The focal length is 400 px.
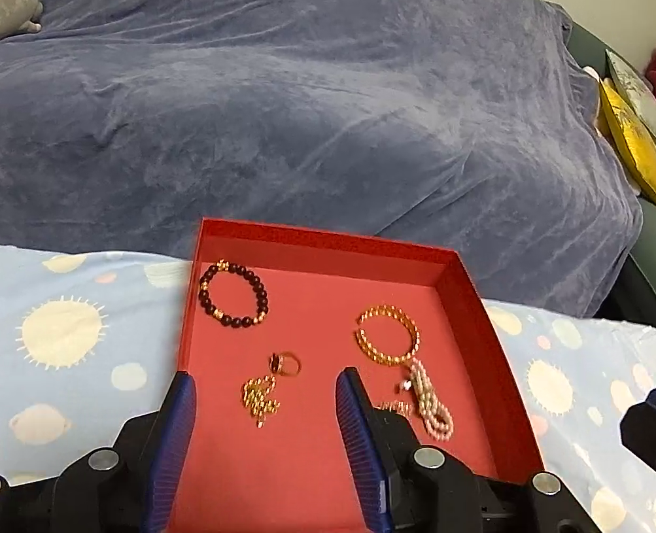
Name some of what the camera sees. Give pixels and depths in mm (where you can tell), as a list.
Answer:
- pearl strand [430, 405]
- blue-covered sofa [233, 104]: 664 mm
- ring [286, 364]
- gold chain bracelet [387, 333]
- red tray [495, 346]: 304 mm
- dark bead bracelet [233, 295]

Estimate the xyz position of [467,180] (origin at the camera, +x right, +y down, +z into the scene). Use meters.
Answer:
(0.294, -0.179, 0.800)

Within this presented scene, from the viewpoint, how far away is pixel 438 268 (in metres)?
0.389

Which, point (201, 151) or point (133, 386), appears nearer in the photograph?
point (133, 386)

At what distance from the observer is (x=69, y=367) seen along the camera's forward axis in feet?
0.762

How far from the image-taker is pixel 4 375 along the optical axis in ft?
0.680

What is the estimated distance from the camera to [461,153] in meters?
0.796

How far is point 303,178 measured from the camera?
730mm

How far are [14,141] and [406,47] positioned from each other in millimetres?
980

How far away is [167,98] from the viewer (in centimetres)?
63.4

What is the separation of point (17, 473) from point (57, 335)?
11.0 cm

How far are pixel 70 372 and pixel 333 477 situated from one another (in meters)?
0.192

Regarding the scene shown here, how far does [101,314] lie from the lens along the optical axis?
0.890 feet

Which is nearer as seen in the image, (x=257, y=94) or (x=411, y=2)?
(x=257, y=94)

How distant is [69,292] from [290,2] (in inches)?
37.11

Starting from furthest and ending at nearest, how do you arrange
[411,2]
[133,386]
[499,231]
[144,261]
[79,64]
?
[411,2], [499,231], [79,64], [144,261], [133,386]

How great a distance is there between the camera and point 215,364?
277 mm

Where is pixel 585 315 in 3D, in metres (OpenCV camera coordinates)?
(0.765, 0.132, 1.016)
